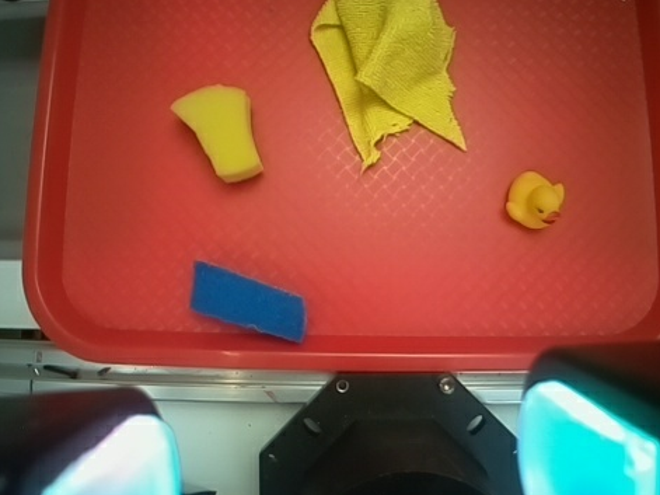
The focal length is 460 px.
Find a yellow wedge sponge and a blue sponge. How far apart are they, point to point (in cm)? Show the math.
Yellow wedge sponge: at (223, 128), depth ≈ 25.4 cm
Blue sponge: at (250, 299), depth ≈ 26.3 cm
Gap across the image ≈ 9.6 cm
Depth gap = 26.3 − 25.4 = 0.9 cm
Total distance = √(gap across the image² + depth gap²) = √(9.6² + 0.9²) = 9.6 cm
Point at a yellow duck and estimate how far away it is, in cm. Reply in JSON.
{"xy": [535, 201], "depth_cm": 26.3}
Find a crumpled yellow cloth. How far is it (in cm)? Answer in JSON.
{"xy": [391, 56], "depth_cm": 25.4}
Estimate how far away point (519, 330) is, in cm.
28.1
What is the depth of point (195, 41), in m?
0.289
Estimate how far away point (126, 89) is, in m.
0.286
